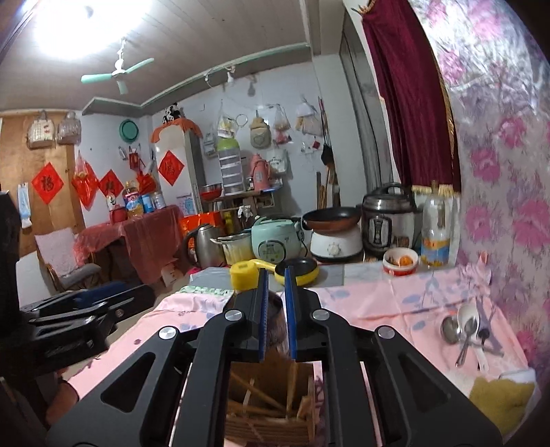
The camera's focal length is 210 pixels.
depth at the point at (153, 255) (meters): 1.68
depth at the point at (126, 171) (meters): 2.36
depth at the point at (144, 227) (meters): 1.59
